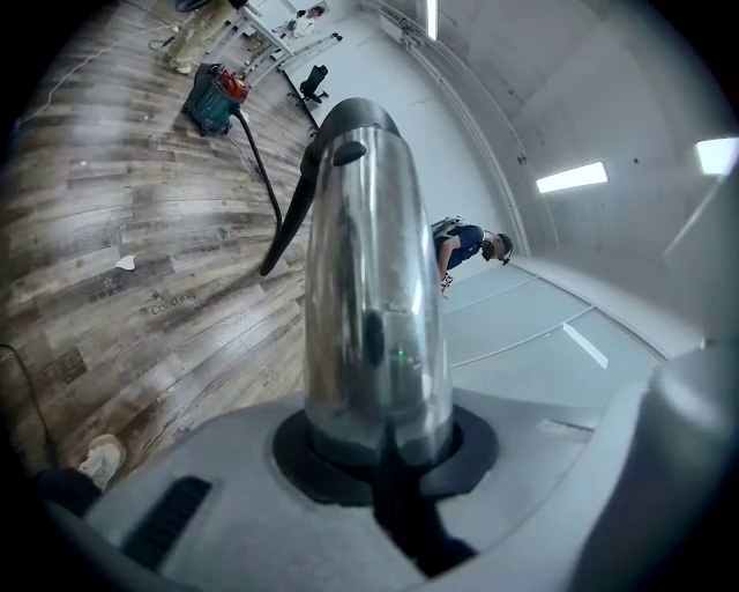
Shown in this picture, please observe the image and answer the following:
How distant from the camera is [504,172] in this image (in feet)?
7.991

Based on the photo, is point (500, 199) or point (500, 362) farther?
point (500, 199)

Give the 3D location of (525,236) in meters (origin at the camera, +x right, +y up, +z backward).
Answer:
(2.832, 1.147, -2.635)

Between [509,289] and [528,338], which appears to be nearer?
[528,338]

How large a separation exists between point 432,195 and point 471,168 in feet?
3.275

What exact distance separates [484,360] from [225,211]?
2331 mm

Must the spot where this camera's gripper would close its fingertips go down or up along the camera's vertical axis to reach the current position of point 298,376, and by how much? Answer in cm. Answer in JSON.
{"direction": "down", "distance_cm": 41.4}

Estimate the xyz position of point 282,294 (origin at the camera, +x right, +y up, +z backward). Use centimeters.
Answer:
(-60.1, 1.7, -104.6)

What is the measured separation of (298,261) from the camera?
1.290 m

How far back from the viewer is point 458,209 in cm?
311.9

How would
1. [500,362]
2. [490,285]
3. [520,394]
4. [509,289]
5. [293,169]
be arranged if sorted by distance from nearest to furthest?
[520,394], [500,362], [293,169], [509,289], [490,285]

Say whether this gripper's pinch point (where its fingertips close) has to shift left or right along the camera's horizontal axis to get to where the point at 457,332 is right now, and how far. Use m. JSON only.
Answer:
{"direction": "right", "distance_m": 1.006}

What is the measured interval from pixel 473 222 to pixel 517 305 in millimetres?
2099

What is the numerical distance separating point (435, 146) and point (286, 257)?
139.16 inches

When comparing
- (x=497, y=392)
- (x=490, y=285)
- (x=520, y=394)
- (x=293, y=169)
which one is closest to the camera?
(x=520, y=394)

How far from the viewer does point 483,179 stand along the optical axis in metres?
2.785

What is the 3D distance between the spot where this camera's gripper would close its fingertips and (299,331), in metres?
1.103

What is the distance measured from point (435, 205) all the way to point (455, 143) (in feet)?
4.374

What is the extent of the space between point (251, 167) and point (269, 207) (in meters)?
0.419

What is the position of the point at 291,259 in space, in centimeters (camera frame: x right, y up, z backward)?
(-63.5, 28.1, -122.8)

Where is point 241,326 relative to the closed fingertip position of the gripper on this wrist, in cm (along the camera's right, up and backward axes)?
(-67.0, -9.3, -62.8)

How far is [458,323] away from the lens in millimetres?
2203

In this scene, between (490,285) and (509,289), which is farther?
(490,285)

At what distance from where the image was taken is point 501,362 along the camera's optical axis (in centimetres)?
133.4

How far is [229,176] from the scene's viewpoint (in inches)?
33.33

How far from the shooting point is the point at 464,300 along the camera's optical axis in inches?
104.45

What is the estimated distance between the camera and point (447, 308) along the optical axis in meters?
2.711
